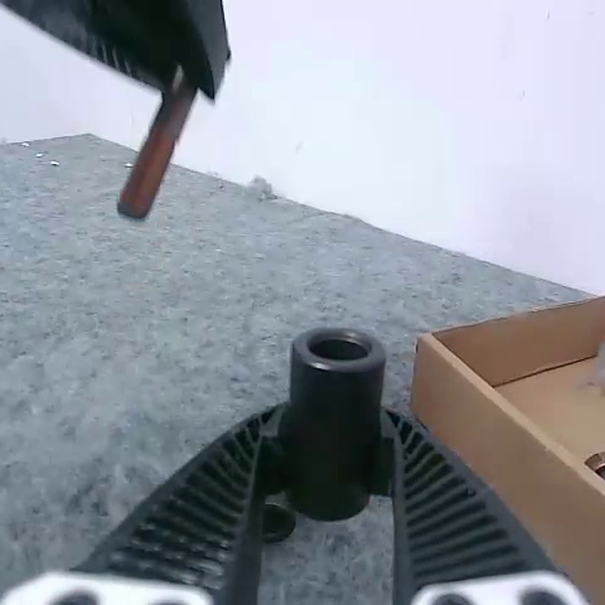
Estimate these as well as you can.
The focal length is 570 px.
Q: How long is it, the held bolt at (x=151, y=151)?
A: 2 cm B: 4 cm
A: B
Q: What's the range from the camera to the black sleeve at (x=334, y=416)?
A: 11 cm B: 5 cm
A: A
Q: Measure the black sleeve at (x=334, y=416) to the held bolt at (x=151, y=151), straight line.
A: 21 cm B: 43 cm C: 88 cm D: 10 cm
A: D
